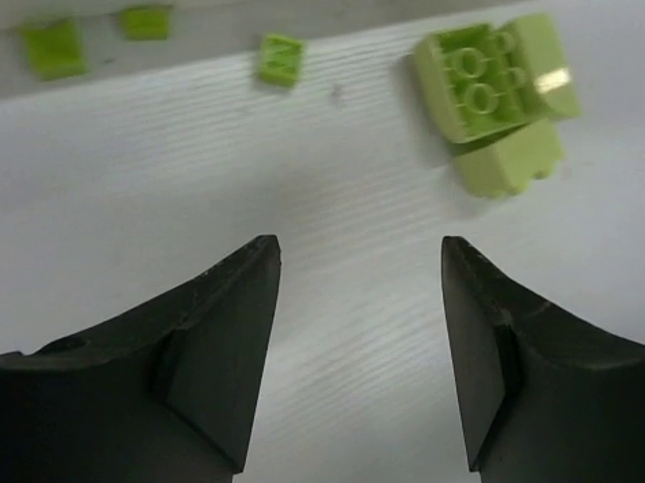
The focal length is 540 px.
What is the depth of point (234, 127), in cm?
20.8
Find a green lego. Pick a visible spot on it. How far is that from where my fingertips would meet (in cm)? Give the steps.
Where the fingertips would meet: at (367, 247), depth ≈ 14.9 cm
Green lego: at (55, 57), depth ≈ 17.9 cm
Forward = object depth − fingertip depth = 17.9 − 14.9 = 3.0 cm
Right of the fingertips ≈ -10.7 cm
Down from the fingertips ≈ -6.1 cm
Straight-line distance = √(forward² + right² + down²) = √(3.0² + (-10.7)² + (-6.1)²) = 12.7 cm
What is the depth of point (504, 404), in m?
0.079
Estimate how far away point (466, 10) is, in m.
0.251
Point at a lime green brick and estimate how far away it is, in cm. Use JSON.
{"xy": [144, 23], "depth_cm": 19.1}
